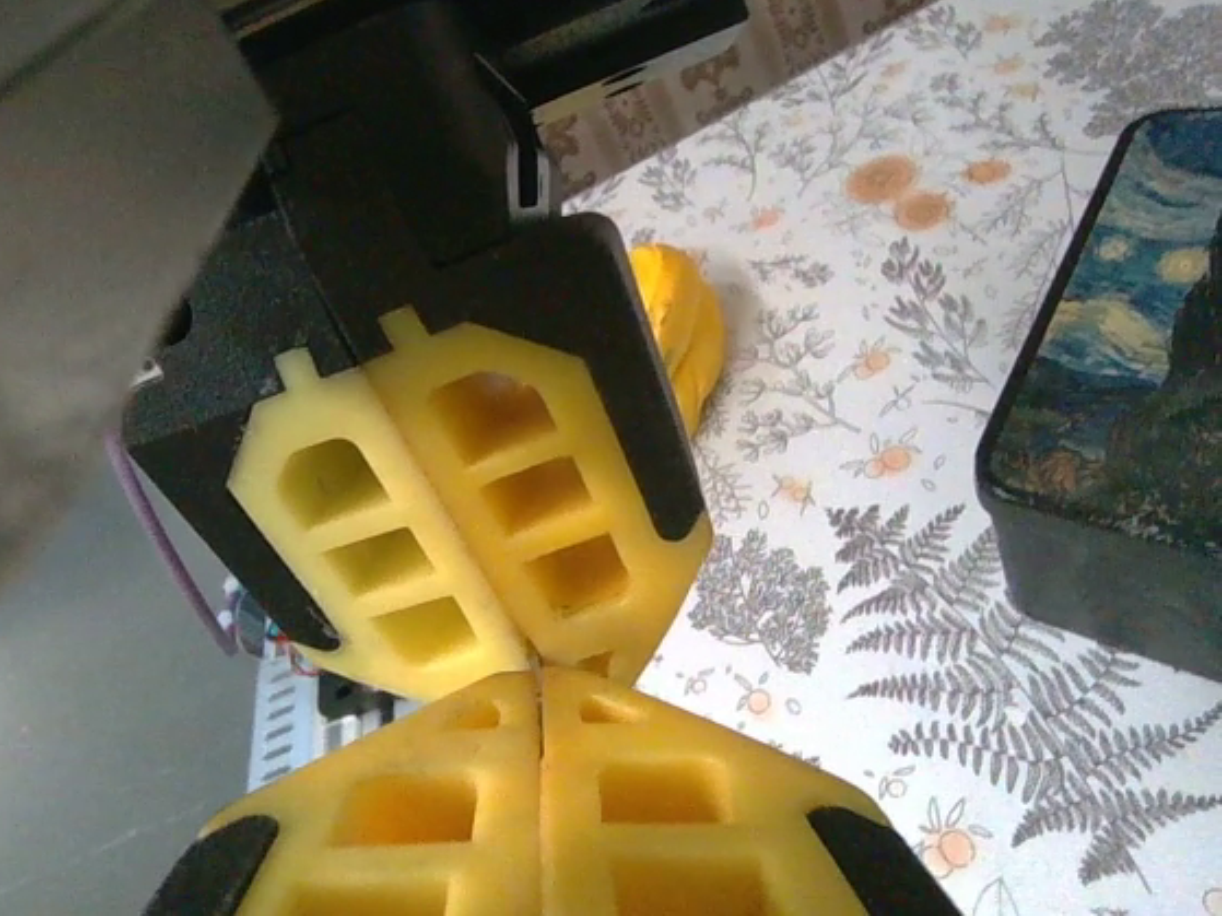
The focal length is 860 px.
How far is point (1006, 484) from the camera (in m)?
0.254
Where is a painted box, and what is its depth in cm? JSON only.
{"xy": [1098, 466], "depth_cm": 24.3}
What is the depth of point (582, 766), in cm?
7.0
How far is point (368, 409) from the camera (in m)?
0.086
